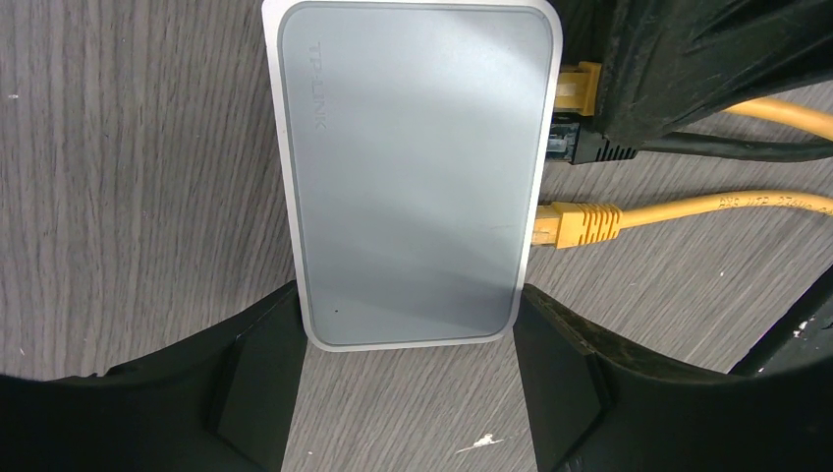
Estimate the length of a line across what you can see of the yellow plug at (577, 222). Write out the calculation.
Real size ≈ 1.3 cm
Endpoints: (576, 245), (578, 204)
Apparent size = √((578 − 576)² + (245 − 204)²) = 41 px
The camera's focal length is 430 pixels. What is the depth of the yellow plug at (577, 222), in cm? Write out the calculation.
Depth = focal length × real size / apparent size = 430 × 1.3 / 41 = 13.6 cm
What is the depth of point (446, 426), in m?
0.198
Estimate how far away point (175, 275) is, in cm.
14.2
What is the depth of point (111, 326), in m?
0.149
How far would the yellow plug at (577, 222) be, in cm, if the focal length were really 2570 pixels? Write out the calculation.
Depth = focal length × real size / apparent size = 2570 × 1.3 / 41 = 81.5 cm
